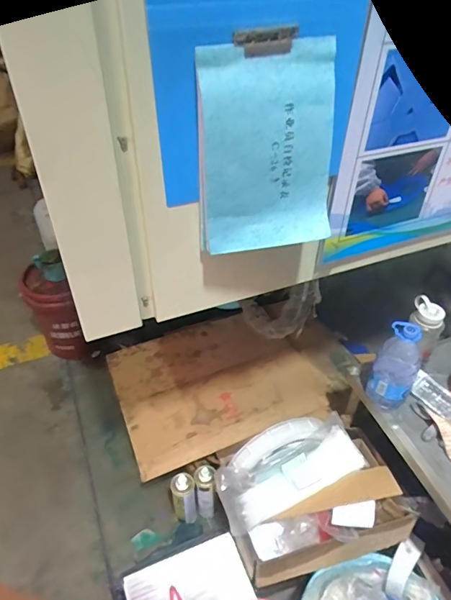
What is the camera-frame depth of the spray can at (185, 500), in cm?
116.0
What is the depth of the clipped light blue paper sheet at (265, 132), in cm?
62.5
